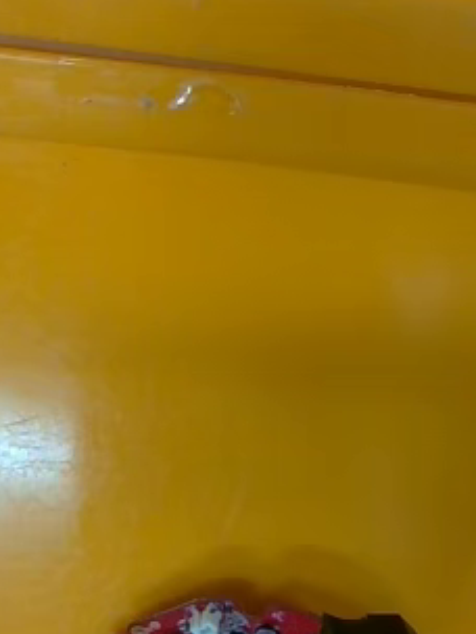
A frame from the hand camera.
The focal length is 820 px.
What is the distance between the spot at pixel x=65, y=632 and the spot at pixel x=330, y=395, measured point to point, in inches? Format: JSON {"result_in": 5.0}
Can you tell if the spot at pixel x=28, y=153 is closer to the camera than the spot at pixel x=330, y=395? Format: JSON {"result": true}
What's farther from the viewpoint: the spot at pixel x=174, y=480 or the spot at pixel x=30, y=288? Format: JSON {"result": "spot at pixel x=174, y=480"}
